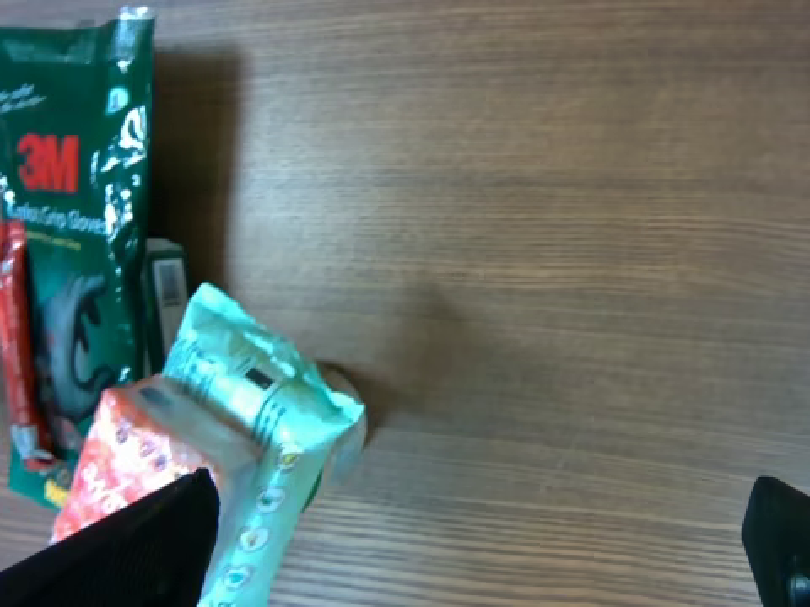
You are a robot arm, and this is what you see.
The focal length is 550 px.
remaining TCP advance to the packet at (68, 75):
23.8 cm
fingertips → the red stick pack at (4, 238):
36.1 cm
vertical error from the gripper's centerline to the packet at (68, 75), wrist view:
up by 6.2 cm
the packet at (68, 75) sideways correction:
left by 22.1 cm
